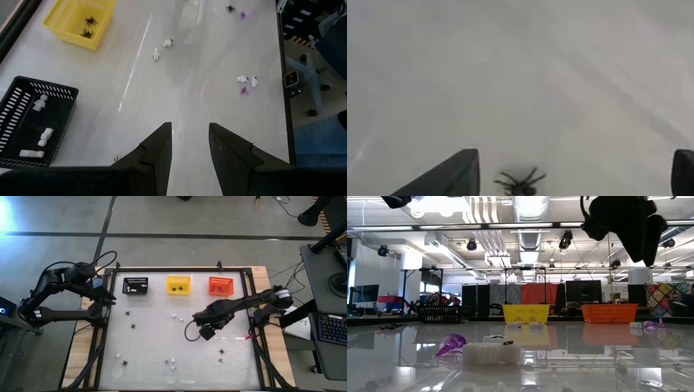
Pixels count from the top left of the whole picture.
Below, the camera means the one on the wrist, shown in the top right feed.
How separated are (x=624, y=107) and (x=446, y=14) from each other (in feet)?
0.350

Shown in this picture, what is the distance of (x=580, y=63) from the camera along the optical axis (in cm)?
21.0

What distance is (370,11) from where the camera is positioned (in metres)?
0.201

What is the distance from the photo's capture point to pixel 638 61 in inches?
8.20

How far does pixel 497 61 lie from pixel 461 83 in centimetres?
2.4

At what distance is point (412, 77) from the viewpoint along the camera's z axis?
21.7 centimetres

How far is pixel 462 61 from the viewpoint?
0.212 meters

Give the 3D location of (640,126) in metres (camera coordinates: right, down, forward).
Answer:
(0.069, 0.017, 0.227)

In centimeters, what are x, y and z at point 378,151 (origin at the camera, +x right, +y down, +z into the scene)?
(-8.2, 3.2, 24.1)

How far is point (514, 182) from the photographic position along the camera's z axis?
24.9 centimetres

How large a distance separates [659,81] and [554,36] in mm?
63

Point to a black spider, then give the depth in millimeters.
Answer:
(519, 187), 250 millimeters

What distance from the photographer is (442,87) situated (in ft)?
0.720

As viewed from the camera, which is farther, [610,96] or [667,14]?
[610,96]

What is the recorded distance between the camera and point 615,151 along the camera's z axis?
236 millimetres

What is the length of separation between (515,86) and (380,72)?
0.235 ft

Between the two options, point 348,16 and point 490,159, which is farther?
point 490,159

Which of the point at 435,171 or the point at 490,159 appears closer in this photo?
the point at 435,171
